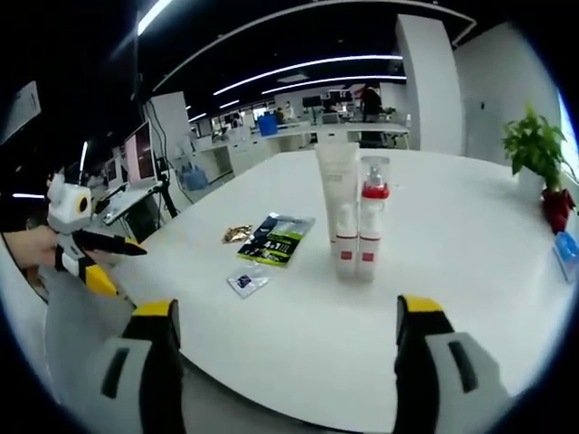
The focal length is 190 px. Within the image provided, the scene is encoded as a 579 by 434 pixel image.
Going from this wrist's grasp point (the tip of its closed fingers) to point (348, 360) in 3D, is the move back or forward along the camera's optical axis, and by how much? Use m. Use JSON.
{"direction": "forward", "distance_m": 0.030}

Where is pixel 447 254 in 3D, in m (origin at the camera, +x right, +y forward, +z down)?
(0.284, 0.243, 0.069)

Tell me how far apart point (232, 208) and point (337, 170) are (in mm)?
409

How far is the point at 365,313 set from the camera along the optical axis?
0.208 metres

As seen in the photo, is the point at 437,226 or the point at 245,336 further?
the point at 437,226

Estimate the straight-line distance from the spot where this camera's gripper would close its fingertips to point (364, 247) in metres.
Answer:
0.128

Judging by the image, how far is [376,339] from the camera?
171 millimetres

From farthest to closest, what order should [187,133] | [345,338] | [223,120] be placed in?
[223,120] → [187,133] → [345,338]

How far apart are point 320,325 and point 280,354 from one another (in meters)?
0.063

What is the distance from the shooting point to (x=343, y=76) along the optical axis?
425.0cm

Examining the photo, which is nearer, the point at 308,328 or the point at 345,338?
the point at 345,338

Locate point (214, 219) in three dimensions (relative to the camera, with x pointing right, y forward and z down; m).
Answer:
(-0.213, 0.528, 0.010)

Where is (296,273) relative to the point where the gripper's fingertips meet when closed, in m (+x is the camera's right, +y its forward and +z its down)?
(0.003, 0.170, 0.038)

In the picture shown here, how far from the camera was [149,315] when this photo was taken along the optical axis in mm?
67

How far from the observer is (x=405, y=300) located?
0.275ft

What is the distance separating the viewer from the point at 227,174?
12.921ft

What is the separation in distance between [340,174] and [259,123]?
9.739 ft

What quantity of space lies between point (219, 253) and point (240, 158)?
2848mm

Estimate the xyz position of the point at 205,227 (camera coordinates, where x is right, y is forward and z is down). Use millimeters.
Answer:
(-227, 494, 32)

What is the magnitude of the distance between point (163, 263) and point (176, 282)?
10.0 centimetres

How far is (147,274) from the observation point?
343mm

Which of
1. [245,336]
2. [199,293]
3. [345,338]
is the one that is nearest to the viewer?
[345,338]

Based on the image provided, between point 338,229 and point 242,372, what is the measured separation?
21.3 cm

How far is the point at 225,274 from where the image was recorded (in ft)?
1.054

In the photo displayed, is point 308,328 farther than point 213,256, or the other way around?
point 213,256

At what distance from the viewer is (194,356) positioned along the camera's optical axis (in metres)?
0.178

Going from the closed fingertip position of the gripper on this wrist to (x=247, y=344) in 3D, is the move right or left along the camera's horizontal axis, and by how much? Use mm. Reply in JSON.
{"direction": "left", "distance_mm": 62}
